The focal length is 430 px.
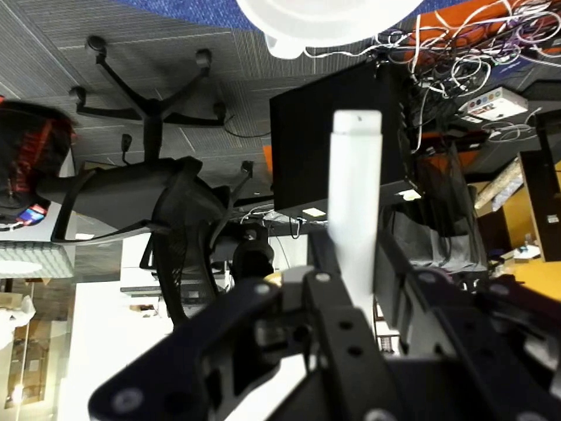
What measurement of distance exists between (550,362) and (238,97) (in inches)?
71.19

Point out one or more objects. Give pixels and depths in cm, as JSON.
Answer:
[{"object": "mug cup", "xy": [332, 20], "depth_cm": 19.9}, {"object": "marker", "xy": [355, 193], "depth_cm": 15.1}]

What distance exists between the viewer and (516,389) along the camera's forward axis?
0.252ft

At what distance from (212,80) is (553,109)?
172.8 cm

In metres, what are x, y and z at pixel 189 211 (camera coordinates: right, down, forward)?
(-0.332, 0.005, 1.549)

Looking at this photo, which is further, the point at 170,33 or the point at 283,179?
the point at 283,179

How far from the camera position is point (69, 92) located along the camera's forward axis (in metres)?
1.691

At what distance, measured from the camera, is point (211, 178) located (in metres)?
2.677

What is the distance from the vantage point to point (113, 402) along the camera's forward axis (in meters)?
0.080

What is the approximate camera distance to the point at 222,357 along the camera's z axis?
99 mm

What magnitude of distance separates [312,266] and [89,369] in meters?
5.320

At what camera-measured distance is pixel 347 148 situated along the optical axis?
149mm

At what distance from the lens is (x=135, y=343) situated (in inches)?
182.00

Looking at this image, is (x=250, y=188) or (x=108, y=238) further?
(x=250, y=188)

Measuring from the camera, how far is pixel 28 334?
474.6cm

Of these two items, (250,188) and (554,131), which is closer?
(554,131)

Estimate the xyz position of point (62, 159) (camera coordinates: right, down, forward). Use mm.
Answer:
(-985, -229, 1920)

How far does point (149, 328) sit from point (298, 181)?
11.669 feet
